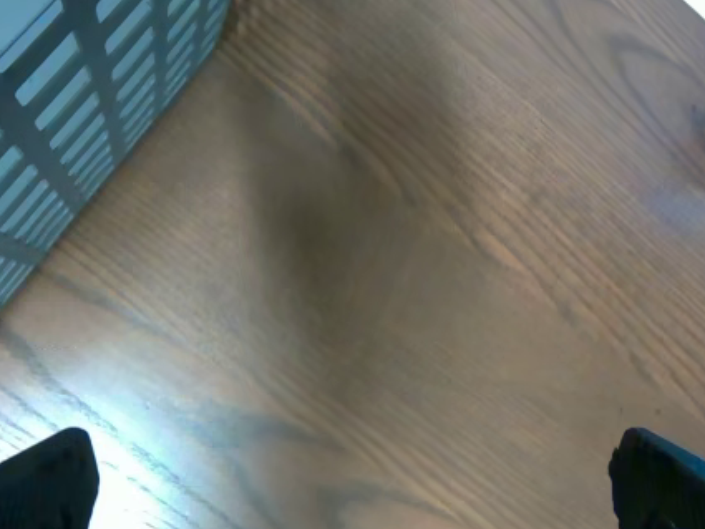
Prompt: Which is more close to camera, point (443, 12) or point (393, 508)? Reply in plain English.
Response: Point (393, 508) is closer.

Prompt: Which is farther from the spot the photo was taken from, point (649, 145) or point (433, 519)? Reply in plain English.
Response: Point (649, 145) is more distant.

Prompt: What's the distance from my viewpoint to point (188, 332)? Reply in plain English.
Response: It's roughly 36.5 centimetres from the lens.

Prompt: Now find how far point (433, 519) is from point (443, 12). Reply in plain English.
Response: It's about 40.4 centimetres.

